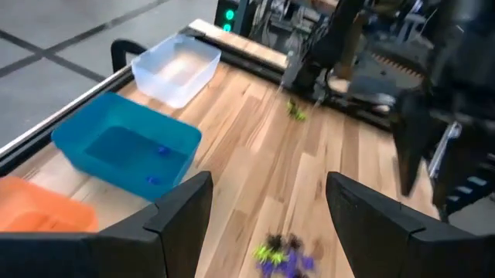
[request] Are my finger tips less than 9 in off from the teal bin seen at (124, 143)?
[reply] no
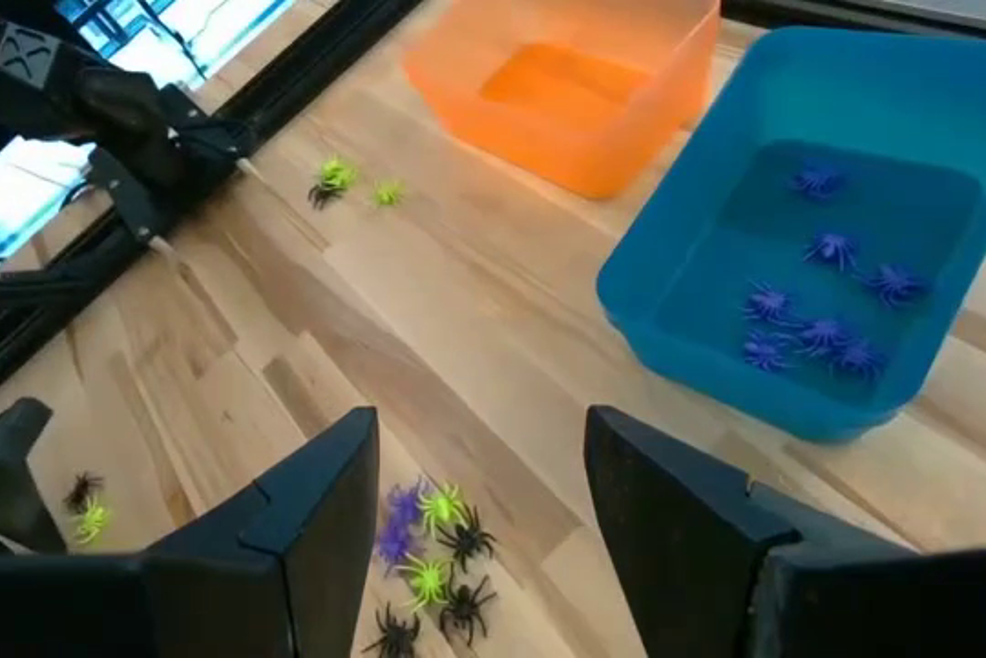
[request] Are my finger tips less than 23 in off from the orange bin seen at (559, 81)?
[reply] yes
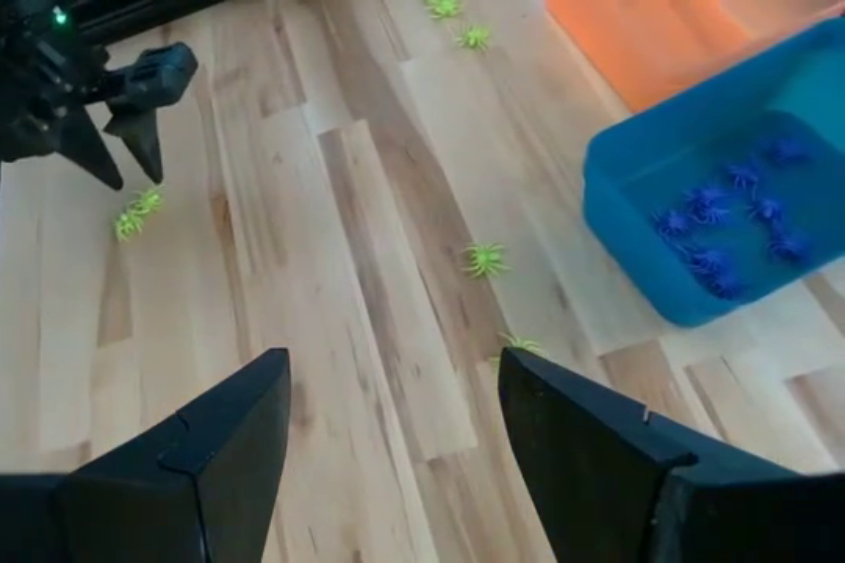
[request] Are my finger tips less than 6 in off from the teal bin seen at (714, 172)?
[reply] no
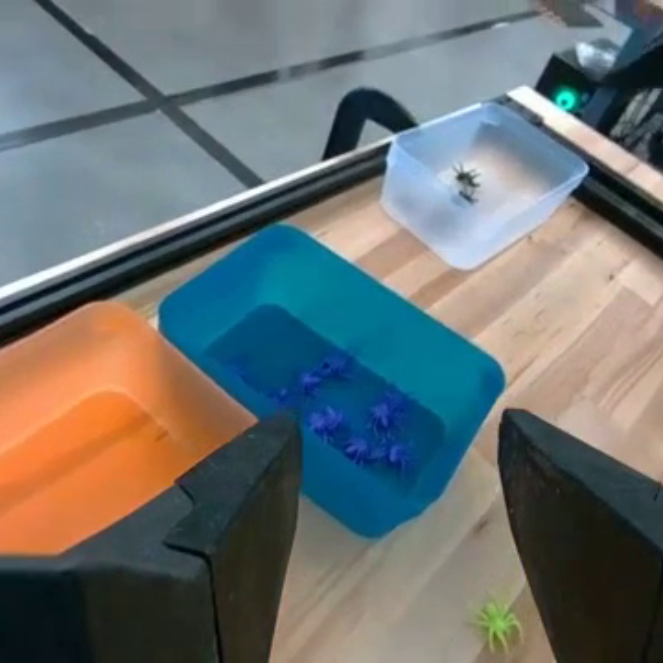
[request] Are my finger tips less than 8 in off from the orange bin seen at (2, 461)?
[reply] no
